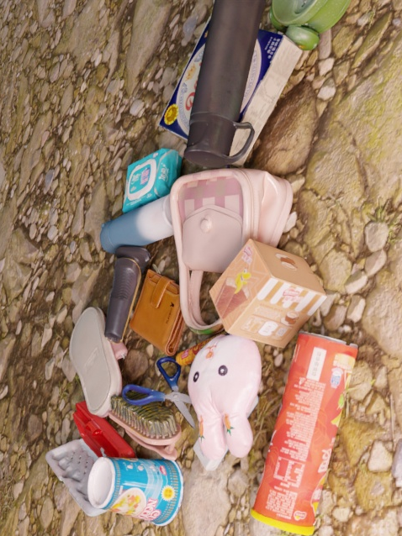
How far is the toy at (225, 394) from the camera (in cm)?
97.2
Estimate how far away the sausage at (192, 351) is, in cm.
108.5
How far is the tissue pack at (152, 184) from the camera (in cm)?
132.1
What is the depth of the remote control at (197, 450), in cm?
101.8
